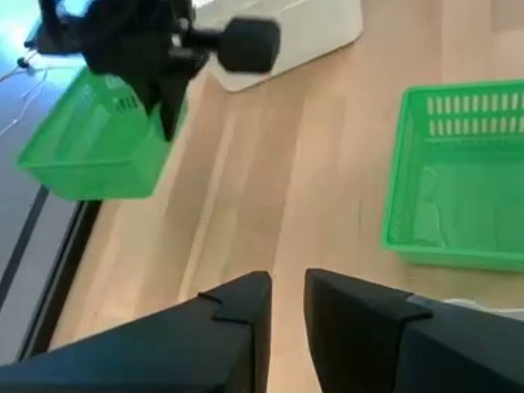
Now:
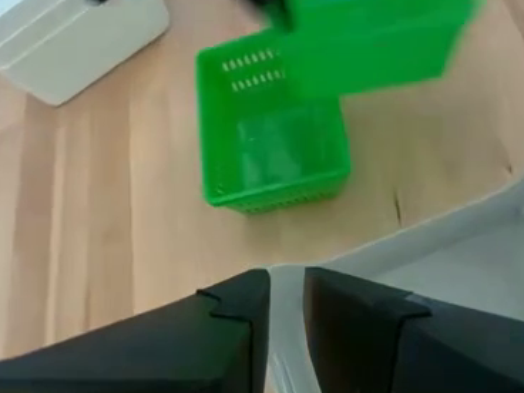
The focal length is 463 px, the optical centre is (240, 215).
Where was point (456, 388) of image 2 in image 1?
on the gripper
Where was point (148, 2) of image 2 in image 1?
[349, 8]
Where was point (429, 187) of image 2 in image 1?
out of view
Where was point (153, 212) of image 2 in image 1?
[305, 213]
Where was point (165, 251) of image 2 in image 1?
[310, 254]
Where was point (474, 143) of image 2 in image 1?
out of view
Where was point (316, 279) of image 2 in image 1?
on the gripper
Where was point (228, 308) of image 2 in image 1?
on the gripper
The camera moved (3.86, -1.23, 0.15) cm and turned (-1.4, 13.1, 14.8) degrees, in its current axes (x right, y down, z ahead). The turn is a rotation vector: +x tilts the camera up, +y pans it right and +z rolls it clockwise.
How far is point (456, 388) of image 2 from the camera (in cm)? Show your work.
Match in image 1: it moves with the camera, so can't triangulate
Depth by eye ≈ 4.8 cm
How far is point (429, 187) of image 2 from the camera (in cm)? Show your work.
Match in image 1: out of view, so can't triangulate
Depth by eye ≈ 34.4 cm
